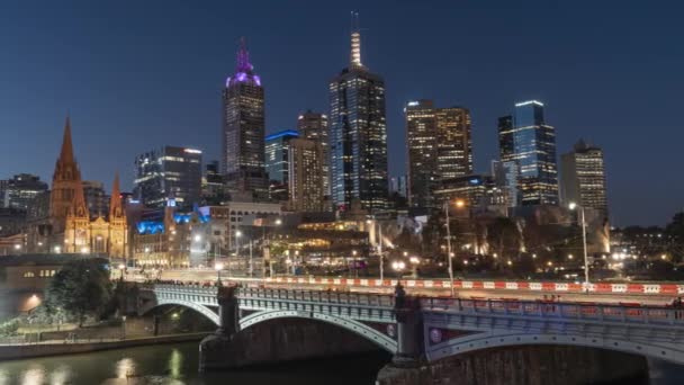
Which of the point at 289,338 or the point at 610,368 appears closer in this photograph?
the point at 610,368

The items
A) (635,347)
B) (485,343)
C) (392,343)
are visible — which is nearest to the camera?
(635,347)

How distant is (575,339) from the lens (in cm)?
3453

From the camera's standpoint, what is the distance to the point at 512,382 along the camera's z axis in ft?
155

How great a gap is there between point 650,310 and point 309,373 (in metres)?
38.9

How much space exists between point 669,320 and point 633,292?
14.8 metres

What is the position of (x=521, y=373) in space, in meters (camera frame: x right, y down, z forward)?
(13.81, 13.89, 47.78)

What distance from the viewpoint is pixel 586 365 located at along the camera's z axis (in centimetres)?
5219

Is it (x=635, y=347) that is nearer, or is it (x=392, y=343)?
(x=635, y=347)

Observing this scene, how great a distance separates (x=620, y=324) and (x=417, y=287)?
28.6 metres

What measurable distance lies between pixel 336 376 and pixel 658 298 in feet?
103

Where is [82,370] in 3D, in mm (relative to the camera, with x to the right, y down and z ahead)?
(-27845, 19147, 66688)

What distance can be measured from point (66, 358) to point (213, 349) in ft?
68.5

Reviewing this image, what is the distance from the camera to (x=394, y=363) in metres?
43.6

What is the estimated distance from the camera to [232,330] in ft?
217

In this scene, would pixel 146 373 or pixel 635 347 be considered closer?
pixel 635 347

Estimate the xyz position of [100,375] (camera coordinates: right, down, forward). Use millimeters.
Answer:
(-25038, 18968, 64438)

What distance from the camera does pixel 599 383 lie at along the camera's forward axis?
52875mm

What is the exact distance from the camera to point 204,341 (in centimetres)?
6550

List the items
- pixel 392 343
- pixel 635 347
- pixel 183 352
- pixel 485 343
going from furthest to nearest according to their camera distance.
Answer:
pixel 183 352 > pixel 392 343 > pixel 485 343 > pixel 635 347

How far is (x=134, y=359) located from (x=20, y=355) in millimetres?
12870

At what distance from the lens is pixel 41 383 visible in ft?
200

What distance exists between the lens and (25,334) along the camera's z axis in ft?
254
